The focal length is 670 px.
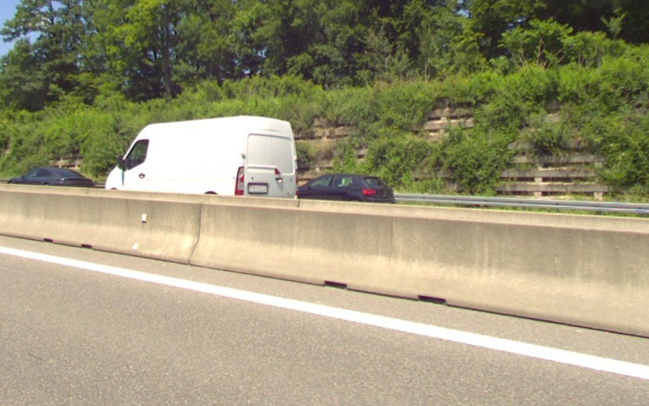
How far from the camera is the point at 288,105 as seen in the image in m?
38.9

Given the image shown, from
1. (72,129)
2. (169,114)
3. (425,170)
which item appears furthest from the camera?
(72,129)

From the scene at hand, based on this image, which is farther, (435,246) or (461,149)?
(461,149)

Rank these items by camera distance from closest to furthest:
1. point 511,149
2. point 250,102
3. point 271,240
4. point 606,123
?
point 271,240 → point 606,123 → point 511,149 → point 250,102

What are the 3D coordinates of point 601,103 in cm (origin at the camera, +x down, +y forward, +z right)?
(-403, 2814, 1133)

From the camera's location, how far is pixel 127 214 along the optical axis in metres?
9.82

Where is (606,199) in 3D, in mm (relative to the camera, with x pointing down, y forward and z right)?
(-159, 27580, 11137)

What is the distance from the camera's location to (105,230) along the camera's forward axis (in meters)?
10.2

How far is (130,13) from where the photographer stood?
214 ft

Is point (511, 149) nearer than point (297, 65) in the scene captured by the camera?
Yes

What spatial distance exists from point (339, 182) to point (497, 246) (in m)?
7.20

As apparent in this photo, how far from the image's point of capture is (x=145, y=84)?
74381 millimetres

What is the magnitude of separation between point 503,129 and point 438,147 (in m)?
3.09

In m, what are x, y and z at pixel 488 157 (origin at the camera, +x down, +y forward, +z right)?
(-1.99, 30.37, 7.26)

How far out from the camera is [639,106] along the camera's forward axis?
91.1 ft

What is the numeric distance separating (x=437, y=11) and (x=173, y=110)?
73.0 ft

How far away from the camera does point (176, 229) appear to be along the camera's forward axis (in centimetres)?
918

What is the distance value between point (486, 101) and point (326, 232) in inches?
1006

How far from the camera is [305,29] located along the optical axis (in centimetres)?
5646

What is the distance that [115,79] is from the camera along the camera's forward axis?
2925 inches

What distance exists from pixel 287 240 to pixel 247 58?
56.2m

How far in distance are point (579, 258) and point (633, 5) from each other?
44251mm
